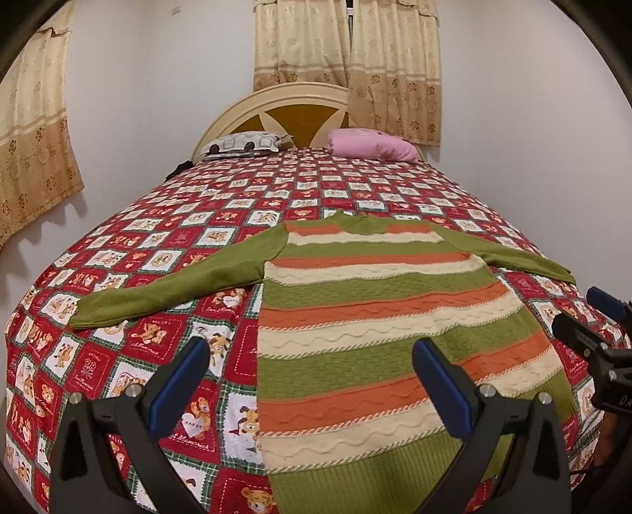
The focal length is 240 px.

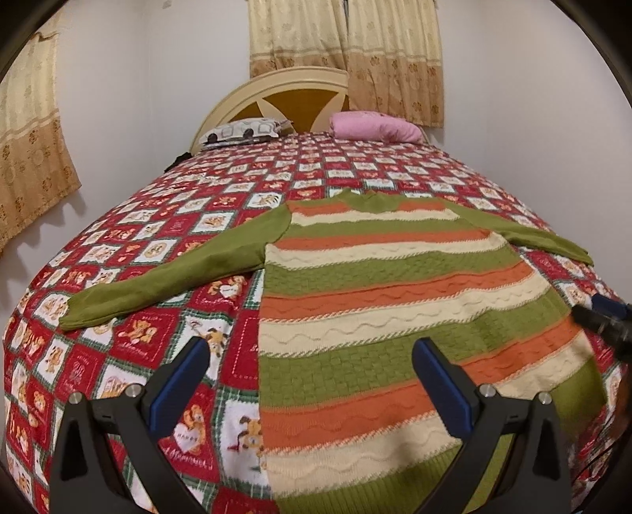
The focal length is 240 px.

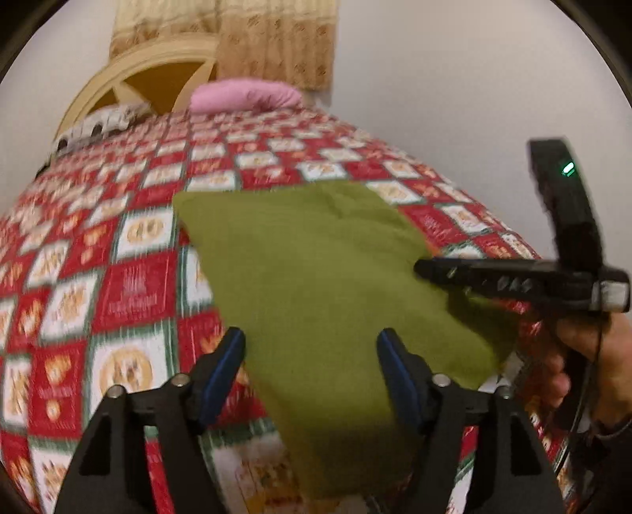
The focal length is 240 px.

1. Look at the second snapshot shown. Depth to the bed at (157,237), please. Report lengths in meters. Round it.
0.44 meters
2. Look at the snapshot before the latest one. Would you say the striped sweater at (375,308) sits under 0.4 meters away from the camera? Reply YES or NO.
YES
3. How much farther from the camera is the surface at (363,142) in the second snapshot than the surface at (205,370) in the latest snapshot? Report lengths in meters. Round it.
1.10 meters
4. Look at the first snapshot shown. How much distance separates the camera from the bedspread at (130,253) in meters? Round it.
0.48 meters
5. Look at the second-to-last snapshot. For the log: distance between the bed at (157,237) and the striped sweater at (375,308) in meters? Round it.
0.45 meters
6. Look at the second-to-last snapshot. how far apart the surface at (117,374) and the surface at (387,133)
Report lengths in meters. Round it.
1.49 meters
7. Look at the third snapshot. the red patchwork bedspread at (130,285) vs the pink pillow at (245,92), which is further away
the pink pillow
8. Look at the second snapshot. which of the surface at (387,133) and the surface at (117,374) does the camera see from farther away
the surface at (387,133)
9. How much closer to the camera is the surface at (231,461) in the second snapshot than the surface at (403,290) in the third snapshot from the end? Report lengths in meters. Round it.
0.20 meters
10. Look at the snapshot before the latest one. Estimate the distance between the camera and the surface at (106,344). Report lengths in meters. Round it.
0.22 meters
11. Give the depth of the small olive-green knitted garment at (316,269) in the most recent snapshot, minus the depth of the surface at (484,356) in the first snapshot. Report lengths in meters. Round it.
-0.04 meters
